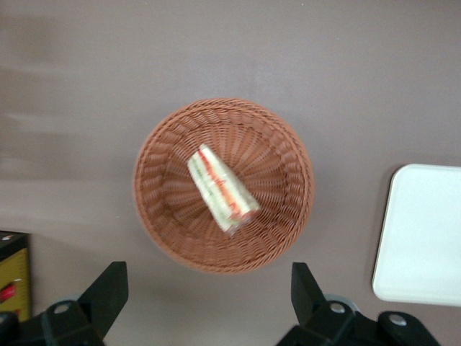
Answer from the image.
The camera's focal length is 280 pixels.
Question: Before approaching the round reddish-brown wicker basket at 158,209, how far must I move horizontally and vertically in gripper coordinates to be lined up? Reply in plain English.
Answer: In the gripper's own frame, pointing the fingers straight at the round reddish-brown wicker basket at 158,209 calls for a shift of 11.5 cm left and 5.8 cm down.

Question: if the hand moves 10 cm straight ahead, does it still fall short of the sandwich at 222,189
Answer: Yep.

